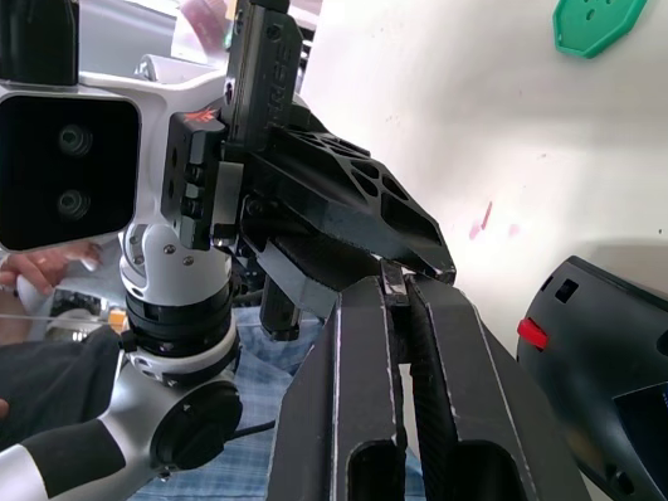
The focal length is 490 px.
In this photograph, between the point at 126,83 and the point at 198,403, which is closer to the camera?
the point at 126,83

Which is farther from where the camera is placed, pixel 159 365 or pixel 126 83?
pixel 159 365

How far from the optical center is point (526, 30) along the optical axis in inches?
10.02

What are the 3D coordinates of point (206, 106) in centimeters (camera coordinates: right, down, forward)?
(-3.9, -4.5, 15.6)

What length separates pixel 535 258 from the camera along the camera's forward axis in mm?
223

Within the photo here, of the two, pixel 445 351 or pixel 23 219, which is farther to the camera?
pixel 23 219

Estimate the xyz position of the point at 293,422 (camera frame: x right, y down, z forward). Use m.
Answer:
(-0.005, 0.022, 0.063)

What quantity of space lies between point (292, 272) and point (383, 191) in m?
0.03

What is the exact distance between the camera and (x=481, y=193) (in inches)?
10.52

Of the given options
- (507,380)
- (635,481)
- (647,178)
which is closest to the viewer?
(507,380)

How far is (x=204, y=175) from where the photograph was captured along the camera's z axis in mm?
141

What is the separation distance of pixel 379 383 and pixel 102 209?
110mm

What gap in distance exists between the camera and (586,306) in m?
0.15

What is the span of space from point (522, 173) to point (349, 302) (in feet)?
0.62

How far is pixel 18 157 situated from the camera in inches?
4.77

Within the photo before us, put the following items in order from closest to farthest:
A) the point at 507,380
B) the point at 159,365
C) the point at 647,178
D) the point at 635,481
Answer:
the point at 507,380, the point at 635,481, the point at 647,178, the point at 159,365

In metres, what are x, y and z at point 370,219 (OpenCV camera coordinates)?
(0.009, -0.007, 0.121)

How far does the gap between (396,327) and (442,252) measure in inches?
1.77

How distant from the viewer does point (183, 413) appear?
29.6 centimetres

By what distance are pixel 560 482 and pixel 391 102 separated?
0.38 meters

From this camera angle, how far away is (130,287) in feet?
0.81

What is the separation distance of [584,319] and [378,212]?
0.267 feet

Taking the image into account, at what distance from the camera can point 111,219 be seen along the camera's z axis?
0.14 meters
